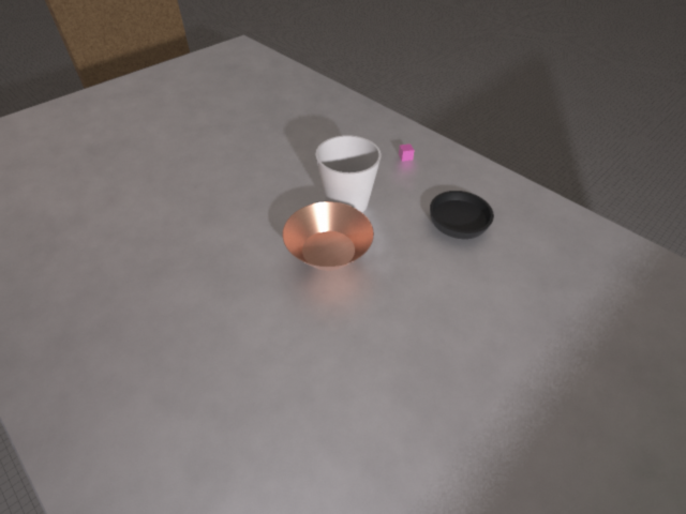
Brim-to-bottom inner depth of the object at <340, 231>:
3.3 cm
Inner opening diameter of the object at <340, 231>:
11.7 cm
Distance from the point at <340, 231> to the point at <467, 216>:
19.4 cm
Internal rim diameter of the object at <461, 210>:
8.3 cm
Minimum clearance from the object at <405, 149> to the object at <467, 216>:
10.9 cm
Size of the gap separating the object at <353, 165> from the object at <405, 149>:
10.7 cm
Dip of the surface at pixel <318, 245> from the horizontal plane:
0 deg
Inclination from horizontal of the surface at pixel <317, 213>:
56 deg
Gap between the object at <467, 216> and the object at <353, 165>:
8.9 cm
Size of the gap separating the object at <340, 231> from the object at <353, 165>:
1.1 cm
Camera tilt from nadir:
42 deg
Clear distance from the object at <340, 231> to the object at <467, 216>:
10.3 cm
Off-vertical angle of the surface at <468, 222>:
90 deg
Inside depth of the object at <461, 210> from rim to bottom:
1.3 cm
